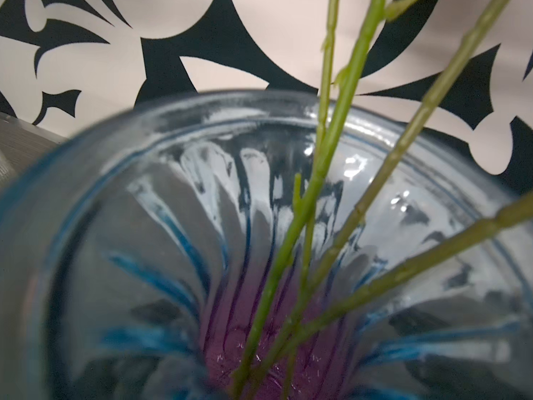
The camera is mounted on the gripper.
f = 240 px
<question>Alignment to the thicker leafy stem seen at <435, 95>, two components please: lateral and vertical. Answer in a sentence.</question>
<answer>Getting the TCP in line with the thicker leafy stem seen at <435, 95> takes 0.141 m right and 0.058 m up.</answer>
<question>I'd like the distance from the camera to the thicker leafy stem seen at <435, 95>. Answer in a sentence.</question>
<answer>The thicker leafy stem seen at <435, 95> has a depth from the camera of 0.225 m.</answer>
